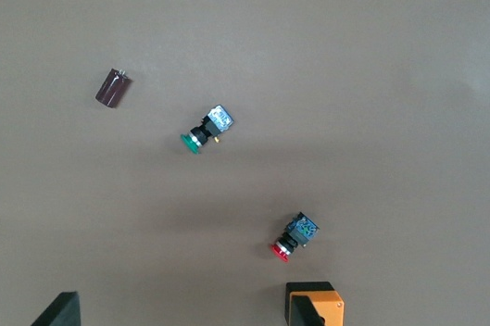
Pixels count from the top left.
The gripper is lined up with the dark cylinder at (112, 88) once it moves 13.0 centimetres left and 13.9 centimetres up.
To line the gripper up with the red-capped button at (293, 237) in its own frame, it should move 14.3 centimetres right and 9.1 centimetres down.
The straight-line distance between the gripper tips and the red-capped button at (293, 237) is 42.9 centimetres.
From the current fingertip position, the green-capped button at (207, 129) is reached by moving 0.9 centimetres right, 8.0 centimetres up and 37.9 centimetres forward.
